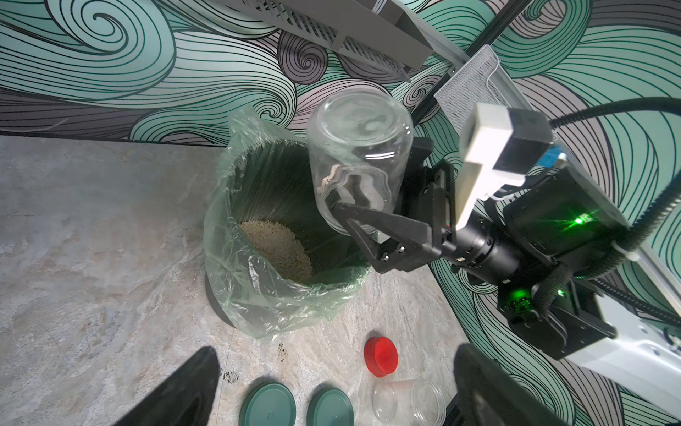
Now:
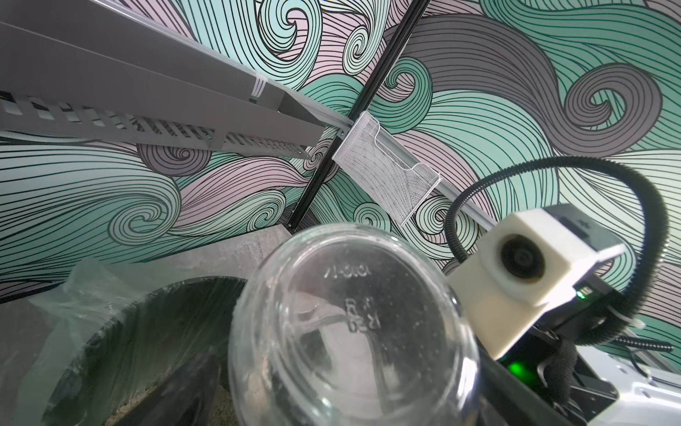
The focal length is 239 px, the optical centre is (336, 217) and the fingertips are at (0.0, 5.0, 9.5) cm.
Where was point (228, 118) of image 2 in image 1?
[351, 24]
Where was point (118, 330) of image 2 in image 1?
[260, 152]
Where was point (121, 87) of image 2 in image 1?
out of view
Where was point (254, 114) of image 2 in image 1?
[373, 23]
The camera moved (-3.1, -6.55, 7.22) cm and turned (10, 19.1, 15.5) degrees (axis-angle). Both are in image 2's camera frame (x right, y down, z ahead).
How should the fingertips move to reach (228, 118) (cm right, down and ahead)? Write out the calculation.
Match in image 1: (351, 24)
Lens distortion: small, but non-square pixels can throw off triangulation
Depth by eye ≈ 25.7 cm
Right of the camera ≈ -11.5 cm
Down from the camera ≈ -9.9 cm
From the fingertips = (right, down, depth) - fingertips = (-11.5, -9.9, 25.7) - (0.0, 5.0, 9.5) = (-11.5, -14.9, 16.2) cm
Between the fingers? no
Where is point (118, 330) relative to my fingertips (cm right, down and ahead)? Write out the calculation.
Match in image 1: (260, 152)
Lens distortion: small, but non-square pixels can throw off triangulation
Depth by eye ≈ 17.9 cm
Right of the camera ≈ -16.3 cm
Down from the camera ≈ 7.9 cm
From the fingertips = (right, down, depth) - fingertips = (-16.3, 7.9, 17.9) - (0.0, 5.0, 9.5) = (-16.3, 2.9, 8.4) cm
Between the fingers? no
